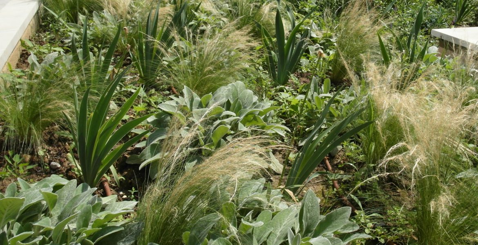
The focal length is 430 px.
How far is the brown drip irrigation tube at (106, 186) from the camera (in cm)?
245.9
